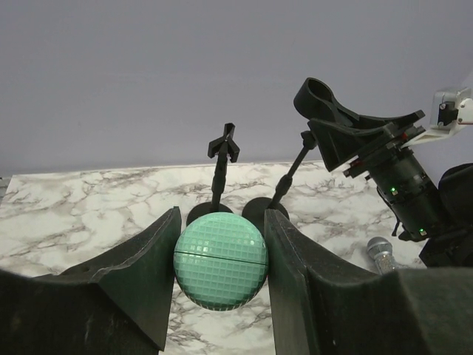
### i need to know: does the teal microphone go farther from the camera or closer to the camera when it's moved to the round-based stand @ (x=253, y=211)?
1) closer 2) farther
2) farther

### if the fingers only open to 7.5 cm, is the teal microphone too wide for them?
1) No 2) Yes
1) No

